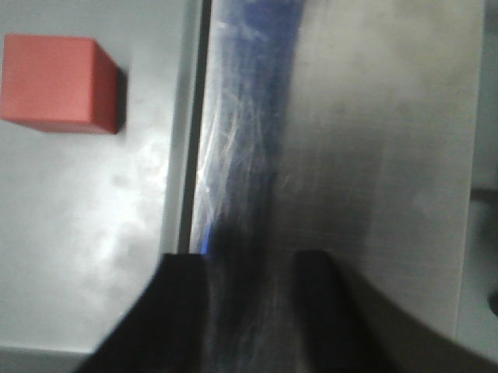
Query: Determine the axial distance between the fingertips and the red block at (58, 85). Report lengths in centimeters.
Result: Roughly 4.5 centimeters.
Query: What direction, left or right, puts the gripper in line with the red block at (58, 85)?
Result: Left.
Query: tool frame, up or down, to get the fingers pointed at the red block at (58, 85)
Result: Up.
